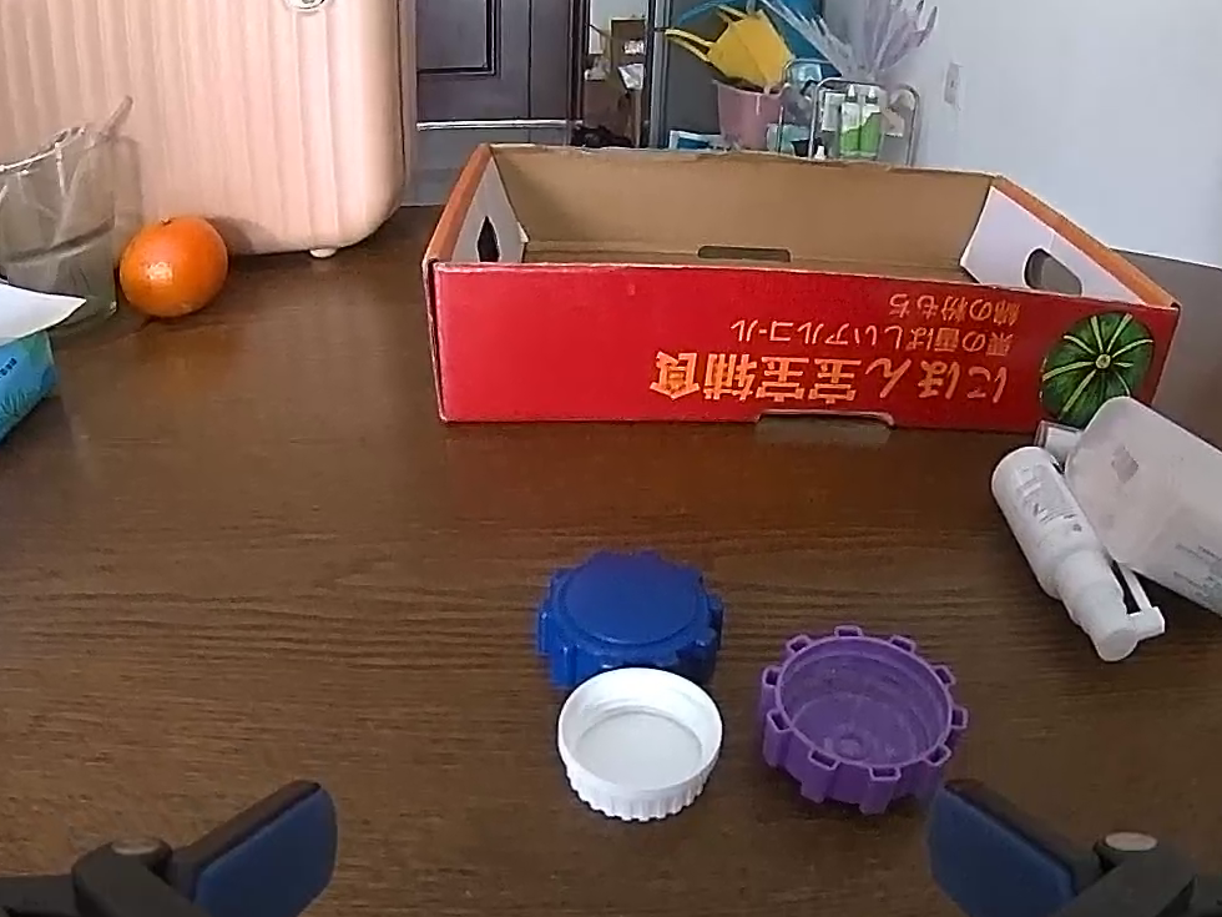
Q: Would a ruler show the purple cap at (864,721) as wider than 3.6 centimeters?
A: yes
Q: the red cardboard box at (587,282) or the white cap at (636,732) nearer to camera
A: white cap
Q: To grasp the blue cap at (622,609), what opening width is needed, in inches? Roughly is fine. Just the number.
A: 2
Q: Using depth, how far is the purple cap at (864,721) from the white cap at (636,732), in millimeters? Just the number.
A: 59
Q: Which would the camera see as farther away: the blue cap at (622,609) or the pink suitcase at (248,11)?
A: pink suitcase
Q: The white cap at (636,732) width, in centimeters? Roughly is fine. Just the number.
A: 4
